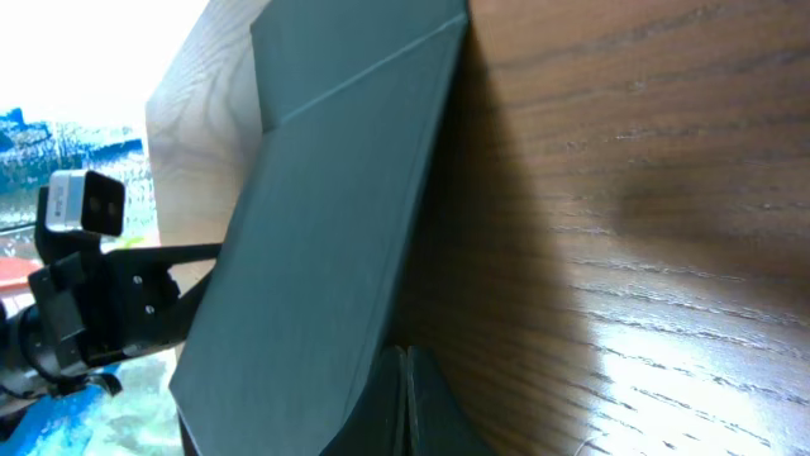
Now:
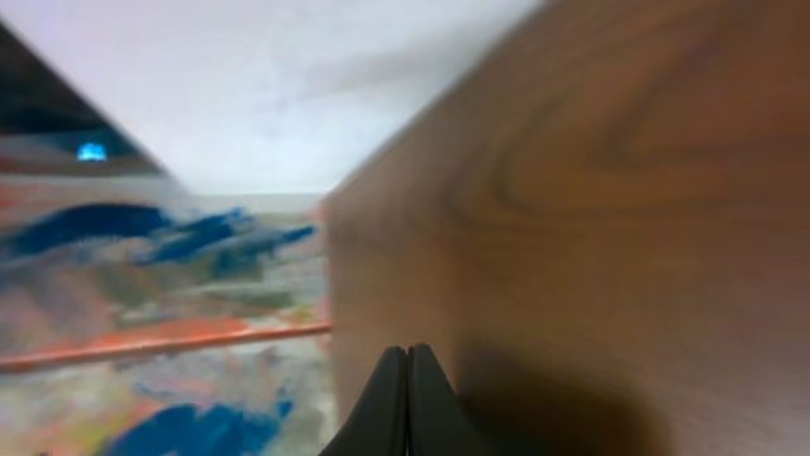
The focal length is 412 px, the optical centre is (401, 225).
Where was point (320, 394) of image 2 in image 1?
hidden
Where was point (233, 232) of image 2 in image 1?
[15, 143]
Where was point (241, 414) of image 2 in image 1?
hidden
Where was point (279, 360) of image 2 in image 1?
hidden
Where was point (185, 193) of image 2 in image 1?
out of view
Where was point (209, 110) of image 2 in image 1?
out of view
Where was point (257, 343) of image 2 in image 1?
hidden
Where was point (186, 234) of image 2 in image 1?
out of view
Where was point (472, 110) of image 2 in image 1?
out of view
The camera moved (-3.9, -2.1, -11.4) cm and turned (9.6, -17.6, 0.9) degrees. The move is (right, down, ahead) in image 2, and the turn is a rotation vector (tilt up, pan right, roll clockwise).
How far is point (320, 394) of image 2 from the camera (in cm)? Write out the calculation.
Match in image 1: hidden, so can't triangulate
Depth by eye: about 127.8 cm
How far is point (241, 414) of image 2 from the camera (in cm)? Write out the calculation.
Match in image 1: hidden, so can't triangulate
Depth by eye: about 120.1 cm
